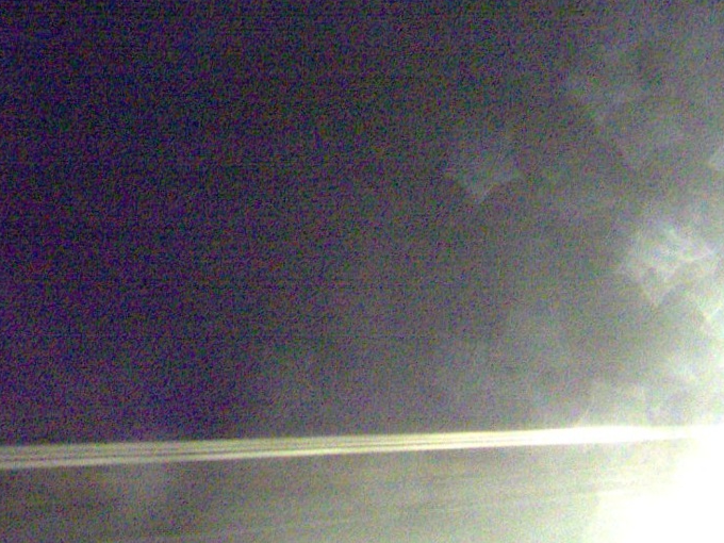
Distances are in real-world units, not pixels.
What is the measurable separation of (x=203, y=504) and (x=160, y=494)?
1326mm

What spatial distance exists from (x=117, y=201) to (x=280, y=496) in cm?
2075

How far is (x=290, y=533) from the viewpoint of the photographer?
10610 millimetres

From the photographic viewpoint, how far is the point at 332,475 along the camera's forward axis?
1740cm

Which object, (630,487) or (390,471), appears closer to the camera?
(630,487)

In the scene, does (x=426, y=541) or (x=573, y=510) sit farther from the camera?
(x=573, y=510)

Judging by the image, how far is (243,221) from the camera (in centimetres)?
3755

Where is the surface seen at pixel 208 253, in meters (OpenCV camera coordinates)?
(-3.29, -0.35, 22.57)

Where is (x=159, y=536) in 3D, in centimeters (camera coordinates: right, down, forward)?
(-206, 259, 1048)

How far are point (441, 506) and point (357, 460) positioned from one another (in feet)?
25.3

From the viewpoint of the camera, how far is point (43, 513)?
13198 mm

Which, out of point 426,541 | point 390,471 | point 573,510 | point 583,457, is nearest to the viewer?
point 426,541

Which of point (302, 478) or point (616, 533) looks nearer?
point (616, 533)

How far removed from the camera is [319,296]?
26.0 m

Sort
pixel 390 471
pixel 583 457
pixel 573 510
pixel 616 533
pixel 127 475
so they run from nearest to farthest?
pixel 616 533, pixel 573 510, pixel 127 475, pixel 390 471, pixel 583 457

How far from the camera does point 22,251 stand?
2454cm

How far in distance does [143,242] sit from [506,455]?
1683 centimetres

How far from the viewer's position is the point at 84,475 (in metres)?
16.9

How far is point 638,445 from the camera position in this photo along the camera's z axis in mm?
28547

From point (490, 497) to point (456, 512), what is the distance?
74.9 inches

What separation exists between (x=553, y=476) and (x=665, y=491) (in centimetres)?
271

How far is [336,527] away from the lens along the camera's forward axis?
37.1ft

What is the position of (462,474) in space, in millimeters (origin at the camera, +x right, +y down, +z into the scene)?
(1818, 3539, 19128)
